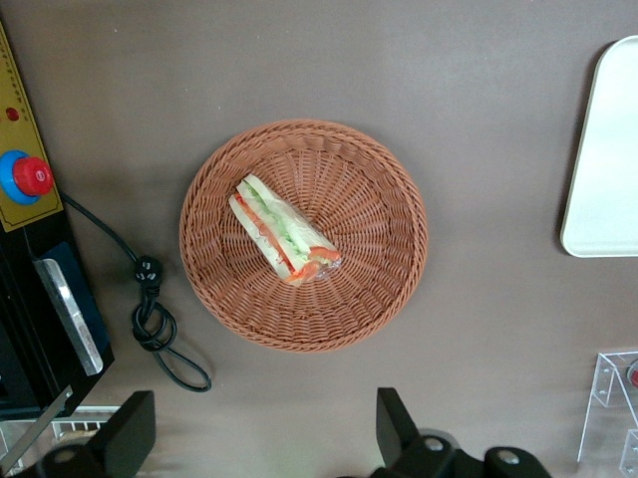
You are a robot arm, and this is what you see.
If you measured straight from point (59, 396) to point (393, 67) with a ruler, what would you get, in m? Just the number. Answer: 0.544
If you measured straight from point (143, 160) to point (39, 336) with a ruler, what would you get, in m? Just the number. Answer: 0.229
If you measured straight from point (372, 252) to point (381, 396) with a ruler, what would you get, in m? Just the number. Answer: 0.371
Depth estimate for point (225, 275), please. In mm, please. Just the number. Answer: 503
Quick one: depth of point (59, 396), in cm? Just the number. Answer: 44.7
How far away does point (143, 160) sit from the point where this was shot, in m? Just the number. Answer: 0.475
